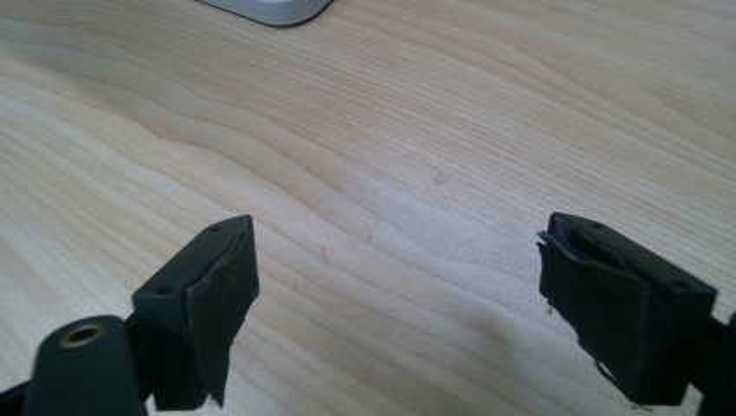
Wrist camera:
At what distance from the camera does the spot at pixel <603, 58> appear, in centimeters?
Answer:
17.3 cm
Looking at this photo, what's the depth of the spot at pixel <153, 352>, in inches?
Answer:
2.5 in
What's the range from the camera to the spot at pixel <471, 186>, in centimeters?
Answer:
14.6 cm
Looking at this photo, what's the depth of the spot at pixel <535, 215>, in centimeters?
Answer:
13.8 cm
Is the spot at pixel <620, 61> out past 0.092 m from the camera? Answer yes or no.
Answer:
Yes
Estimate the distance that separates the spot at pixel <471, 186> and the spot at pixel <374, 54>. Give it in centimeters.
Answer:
8.6 cm
